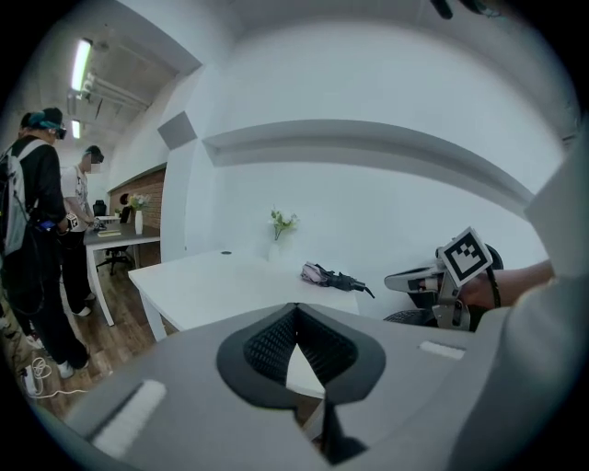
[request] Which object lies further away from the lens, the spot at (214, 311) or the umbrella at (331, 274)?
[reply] The umbrella at (331, 274).
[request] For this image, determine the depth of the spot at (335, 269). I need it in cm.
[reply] 71 cm.
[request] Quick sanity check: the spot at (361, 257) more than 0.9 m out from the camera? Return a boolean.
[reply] False
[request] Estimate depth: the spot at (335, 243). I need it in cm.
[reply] 70 cm.
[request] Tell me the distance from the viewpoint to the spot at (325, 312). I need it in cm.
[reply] 9 cm.
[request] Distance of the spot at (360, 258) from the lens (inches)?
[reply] 26 in.
